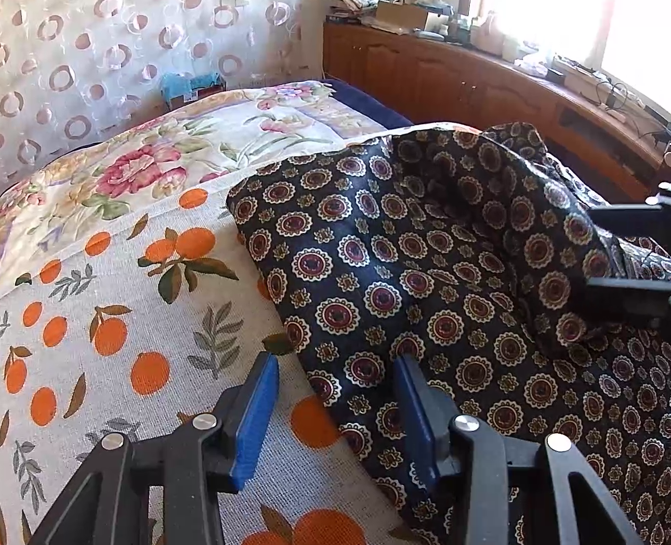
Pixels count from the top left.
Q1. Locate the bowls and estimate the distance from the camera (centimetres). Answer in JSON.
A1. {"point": null, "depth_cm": null}

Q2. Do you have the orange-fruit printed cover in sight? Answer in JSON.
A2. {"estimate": true}

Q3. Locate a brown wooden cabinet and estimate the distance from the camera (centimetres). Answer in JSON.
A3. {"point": [448, 76], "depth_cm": 114.4}

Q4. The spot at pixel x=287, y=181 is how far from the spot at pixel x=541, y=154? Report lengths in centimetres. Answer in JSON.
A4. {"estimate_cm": 21.3}

